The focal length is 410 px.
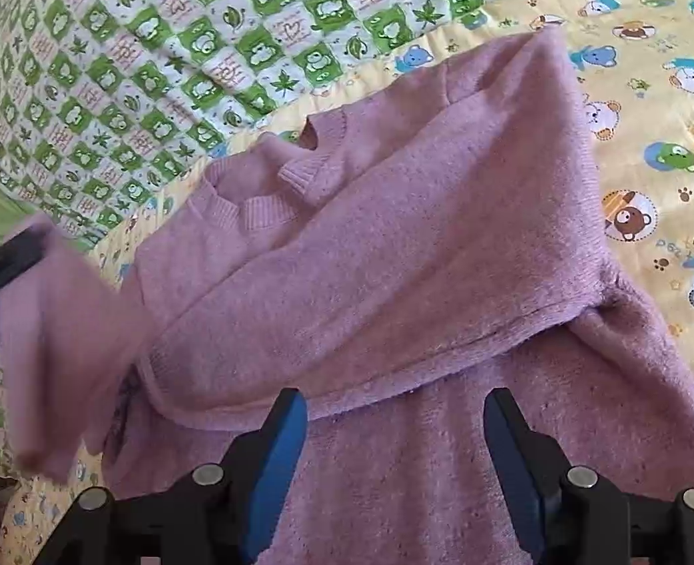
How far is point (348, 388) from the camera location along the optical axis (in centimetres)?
21.4

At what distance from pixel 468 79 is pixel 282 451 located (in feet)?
0.769

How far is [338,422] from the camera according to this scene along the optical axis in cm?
22.0

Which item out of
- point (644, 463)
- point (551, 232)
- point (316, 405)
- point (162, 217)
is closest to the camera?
point (644, 463)

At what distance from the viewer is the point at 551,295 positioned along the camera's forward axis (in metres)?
0.151

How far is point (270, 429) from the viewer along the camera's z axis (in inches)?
3.79

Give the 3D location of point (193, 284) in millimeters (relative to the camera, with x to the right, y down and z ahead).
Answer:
(-136, 1, 346)

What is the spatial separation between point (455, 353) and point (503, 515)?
74mm

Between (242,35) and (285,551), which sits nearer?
(285,551)

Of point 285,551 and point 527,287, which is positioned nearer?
point 527,287

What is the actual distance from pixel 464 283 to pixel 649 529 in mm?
143

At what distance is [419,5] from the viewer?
0.303 m

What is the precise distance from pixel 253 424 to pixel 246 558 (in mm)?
184

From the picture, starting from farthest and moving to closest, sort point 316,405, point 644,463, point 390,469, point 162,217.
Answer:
point 162,217 > point 316,405 > point 390,469 > point 644,463

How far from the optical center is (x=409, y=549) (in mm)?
155

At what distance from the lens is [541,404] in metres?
0.151

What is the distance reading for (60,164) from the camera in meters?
0.430

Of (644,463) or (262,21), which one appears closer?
(644,463)

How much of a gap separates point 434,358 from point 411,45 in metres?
0.286

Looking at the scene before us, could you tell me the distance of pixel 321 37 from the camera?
336 millimetres

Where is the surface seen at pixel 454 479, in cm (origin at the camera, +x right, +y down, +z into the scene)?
(4.5, 8.5, 15.9)

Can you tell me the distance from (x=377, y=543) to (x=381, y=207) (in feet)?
0.609

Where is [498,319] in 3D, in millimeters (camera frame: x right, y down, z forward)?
(63, 15, 164)
